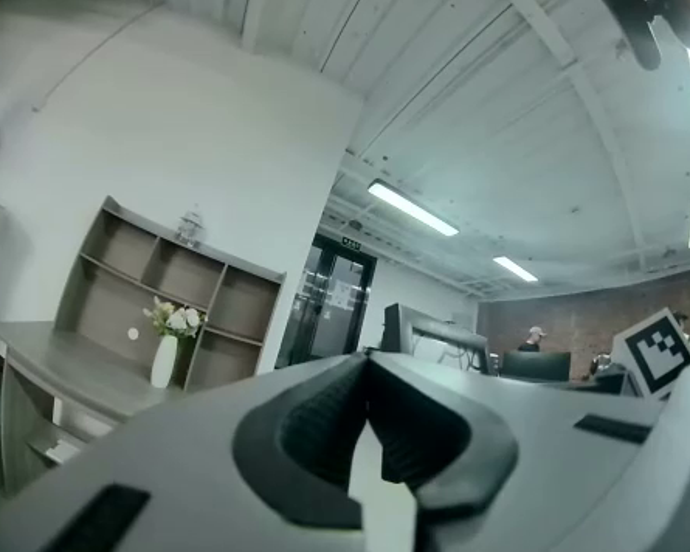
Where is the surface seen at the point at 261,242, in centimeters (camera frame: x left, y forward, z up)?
(41.4, 111.8, 15.7)

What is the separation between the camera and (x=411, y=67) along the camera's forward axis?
1.209 meters

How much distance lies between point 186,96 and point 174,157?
1.432ft

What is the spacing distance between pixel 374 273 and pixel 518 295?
331.1 cm

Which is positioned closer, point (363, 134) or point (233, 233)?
point (233, 233)

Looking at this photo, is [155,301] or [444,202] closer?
[155,301]

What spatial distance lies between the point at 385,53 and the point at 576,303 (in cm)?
519.3

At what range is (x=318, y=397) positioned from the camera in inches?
3.17

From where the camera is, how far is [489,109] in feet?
4.319

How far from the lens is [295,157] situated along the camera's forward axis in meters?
1.242

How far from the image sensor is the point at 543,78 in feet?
2.982

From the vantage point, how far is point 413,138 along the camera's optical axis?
6.057 feet

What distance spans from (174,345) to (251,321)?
353 mm

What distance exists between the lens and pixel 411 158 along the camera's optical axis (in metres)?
2.096

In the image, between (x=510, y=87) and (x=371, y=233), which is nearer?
(x=510, y=87)

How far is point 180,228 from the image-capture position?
87.7 centimetres

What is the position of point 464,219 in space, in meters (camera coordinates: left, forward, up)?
(-1.596, 2.818, 0.726)

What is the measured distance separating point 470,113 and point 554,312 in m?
4.443

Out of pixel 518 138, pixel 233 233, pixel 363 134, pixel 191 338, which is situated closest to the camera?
pixel 191 338

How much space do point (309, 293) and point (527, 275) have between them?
142.21 inches

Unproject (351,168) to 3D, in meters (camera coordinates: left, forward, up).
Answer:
(-0.055, 2.259, 1.120)

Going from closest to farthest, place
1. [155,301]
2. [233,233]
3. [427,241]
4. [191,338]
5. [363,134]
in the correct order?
[155,301] → [191,338] → [233,233] → [363,134] → [427,241]

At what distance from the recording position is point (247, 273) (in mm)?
1083
